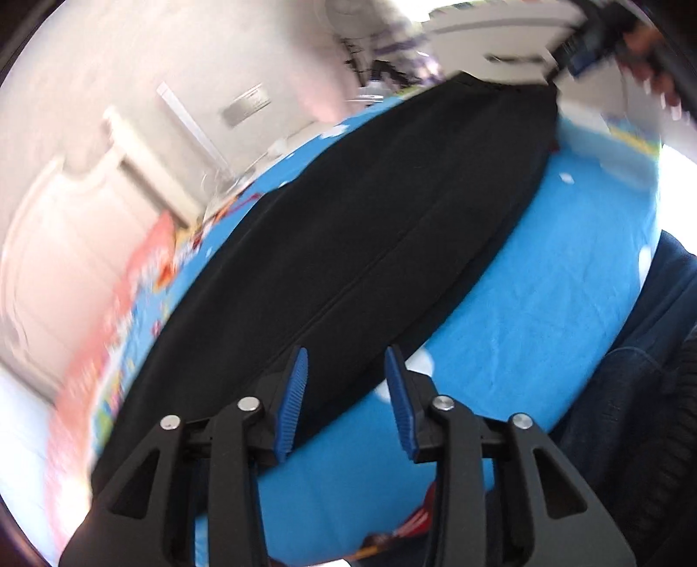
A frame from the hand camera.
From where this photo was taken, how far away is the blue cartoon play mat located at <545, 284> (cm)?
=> Looks like 13.1 cm.
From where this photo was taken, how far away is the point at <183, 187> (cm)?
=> Looks like 76.4 cm.
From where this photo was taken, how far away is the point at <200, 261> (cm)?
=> Looks like 40.0 cm.
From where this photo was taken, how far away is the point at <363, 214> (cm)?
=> Looks like 21.7 cm.
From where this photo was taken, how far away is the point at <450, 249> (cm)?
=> Looks like 16.2 cm.
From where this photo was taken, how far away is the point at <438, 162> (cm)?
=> Looks like 21.5 cm.
